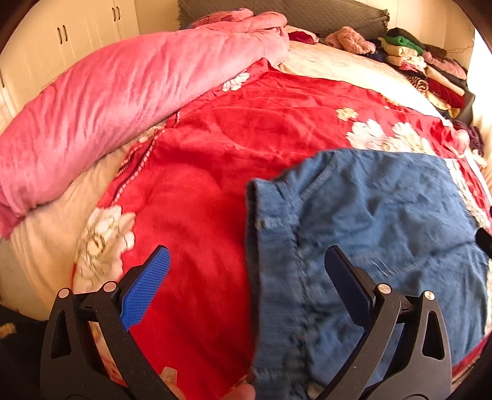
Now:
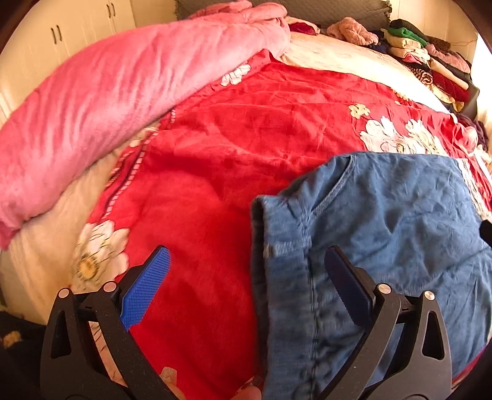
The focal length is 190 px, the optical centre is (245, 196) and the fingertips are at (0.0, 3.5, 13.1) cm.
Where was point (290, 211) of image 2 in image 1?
[279, 191]
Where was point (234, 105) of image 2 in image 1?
[234, 108]
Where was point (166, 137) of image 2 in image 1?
[173, 133]
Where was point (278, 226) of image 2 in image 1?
[268, 203]
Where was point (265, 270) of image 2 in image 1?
[257, 242]
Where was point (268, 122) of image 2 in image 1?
[263, 123]
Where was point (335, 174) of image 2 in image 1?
[320, 166]
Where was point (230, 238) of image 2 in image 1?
[227, 218]
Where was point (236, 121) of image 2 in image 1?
[235, 121]
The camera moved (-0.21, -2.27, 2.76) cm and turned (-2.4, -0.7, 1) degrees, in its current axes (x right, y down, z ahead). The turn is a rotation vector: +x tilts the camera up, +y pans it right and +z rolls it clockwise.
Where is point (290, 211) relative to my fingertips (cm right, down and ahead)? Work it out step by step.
Match in image 1: (279, 191)
Lens distortion: small
With the camera's turn undone = (279, 191) rotated by (2.4, 0.7, -1) degrees = (281, 182)
Disparity in y = 182 - 211 = -29 px
Pixels from centre = 182 - 196 = -14 px
Depth = (focal length * move down - pixels from centre * move ahead) / disparity = (190 * (-2.27) - (-14) * 2.76) / (-29) = (-431.3 - (-38.64)) / (-29) = -392.66 / (-29) = 13.5 cm
Right of the camera = (x - centre x) * depth / focal length = (290 - 245) * 13.5 / 190 = 3.2 cm
Down from the camera = (y - centre y) * depth / focal length = (211 - 196) * 13.5 / 190 = 1.1 cm
Offset = (right, down, depth) - fingertips = (3.2, 1.1, 13.5) - (0.0, 3.5, 13.1) = (3.2, -2.4, 0.4) cm
Would closing now pinch that exact spot? no
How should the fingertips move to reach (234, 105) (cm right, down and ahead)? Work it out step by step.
Match in image 1: (234, 108)
Lens distortion: small
With the camera's turn undone = (234, 108) rotated by (2.4, 0.7, -1) degrees = (234, 98)
Disparity in y = 98 - 105 = -7 px, too small to triangulate
Estimated depth: about 24.5 cm
Right of the camera: about -1.5 cm
Down from the camera: about -12.7 cm
Offset = (right, down, depth) - fingertips = (-1.5, -12.7, 24.5) - (0.0, 3.5, 13.1) = (-1.5, -16.2, 11.4) cm
Would closing now pinch that exact spot? no
